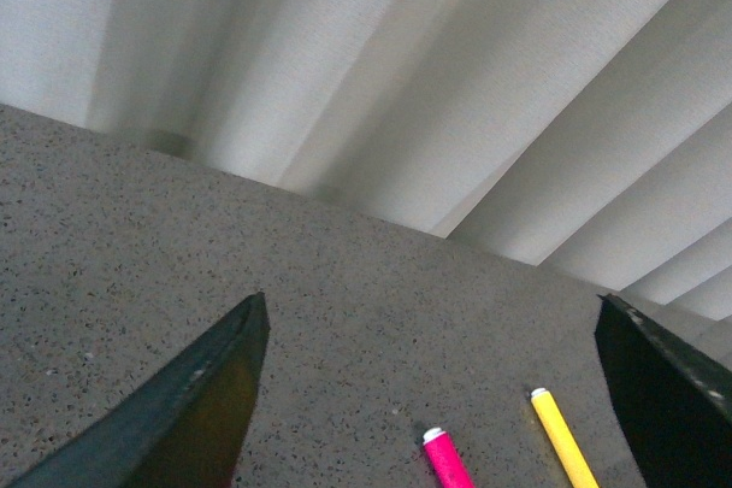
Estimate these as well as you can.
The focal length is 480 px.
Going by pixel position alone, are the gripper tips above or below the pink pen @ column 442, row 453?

above

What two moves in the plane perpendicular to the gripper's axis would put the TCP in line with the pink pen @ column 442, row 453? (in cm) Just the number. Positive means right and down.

+2.5, +19.4

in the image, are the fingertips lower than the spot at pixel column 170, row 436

no

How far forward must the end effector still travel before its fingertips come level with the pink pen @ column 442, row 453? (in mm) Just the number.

96

